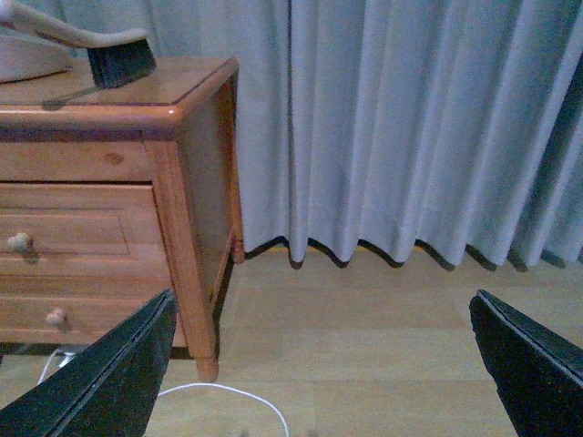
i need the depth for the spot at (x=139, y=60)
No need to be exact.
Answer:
549 millimetres
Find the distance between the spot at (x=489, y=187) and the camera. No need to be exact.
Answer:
849 millimetres
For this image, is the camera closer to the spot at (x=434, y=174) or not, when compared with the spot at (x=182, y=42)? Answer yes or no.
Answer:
No
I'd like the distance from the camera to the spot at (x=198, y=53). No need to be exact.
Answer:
720 millimetres
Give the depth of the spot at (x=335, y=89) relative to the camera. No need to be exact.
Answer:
750 millimetres
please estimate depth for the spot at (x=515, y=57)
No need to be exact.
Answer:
677 millimetres
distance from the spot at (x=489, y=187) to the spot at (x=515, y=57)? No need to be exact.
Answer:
289 millimetres
